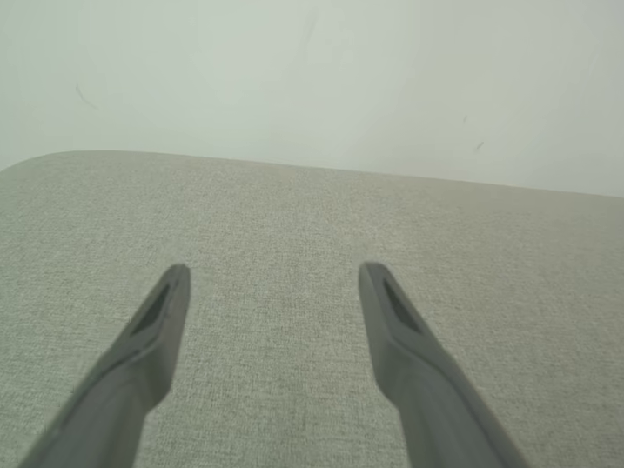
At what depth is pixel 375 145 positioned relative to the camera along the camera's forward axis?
0.655 metres

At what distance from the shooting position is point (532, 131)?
0.653m

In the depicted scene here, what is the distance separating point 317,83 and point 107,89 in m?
0.303

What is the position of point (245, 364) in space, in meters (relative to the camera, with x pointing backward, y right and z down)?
(-0.218, -0.035, 0.069)

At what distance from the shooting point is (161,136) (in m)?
0.632

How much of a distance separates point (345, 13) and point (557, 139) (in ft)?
1.190

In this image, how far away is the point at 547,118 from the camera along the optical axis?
64.6cm

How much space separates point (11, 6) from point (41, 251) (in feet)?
1.516

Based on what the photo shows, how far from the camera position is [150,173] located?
414 millimetres

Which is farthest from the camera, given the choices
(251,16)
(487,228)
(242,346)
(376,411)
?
(251,16)

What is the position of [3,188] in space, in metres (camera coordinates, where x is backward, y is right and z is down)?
(-0.373, -0.294, -0.045)

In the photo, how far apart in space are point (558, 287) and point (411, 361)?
274 millimetres

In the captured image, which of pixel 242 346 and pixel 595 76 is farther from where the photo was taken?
pixel 595 76

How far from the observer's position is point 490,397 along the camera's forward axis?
220 mm

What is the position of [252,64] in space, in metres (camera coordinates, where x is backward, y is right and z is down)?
(-0.594, -0.082, -0.235)

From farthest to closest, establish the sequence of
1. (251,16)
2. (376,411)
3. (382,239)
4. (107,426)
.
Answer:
(251,16), (382,239), (376,411), (107,426)

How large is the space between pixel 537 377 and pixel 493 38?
1.664ft

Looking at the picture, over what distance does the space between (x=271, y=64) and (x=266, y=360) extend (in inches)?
19.05

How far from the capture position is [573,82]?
0.622 meters

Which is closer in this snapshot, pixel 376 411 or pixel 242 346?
pixel 376 411

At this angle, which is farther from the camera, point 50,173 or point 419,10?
point 419,10

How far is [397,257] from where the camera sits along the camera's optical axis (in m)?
0.314

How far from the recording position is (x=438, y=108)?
634 millimetres
